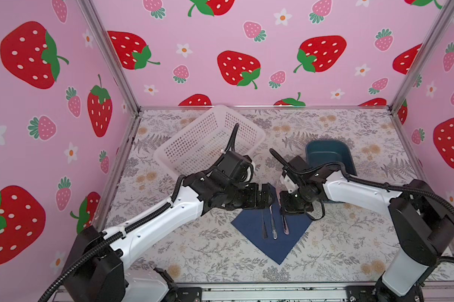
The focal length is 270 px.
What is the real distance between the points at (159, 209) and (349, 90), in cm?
99.6
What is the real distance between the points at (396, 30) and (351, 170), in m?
0.548
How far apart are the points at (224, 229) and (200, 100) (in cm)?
61.9
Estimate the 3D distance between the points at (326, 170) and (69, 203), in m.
0.762
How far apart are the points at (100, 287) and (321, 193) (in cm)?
48.1
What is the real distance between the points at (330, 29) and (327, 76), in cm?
20.3
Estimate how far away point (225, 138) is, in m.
1.117
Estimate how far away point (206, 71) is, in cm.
114.1
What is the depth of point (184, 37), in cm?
101.6
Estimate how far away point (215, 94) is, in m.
1.242
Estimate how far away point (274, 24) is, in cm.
98.3
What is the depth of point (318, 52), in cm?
107.3
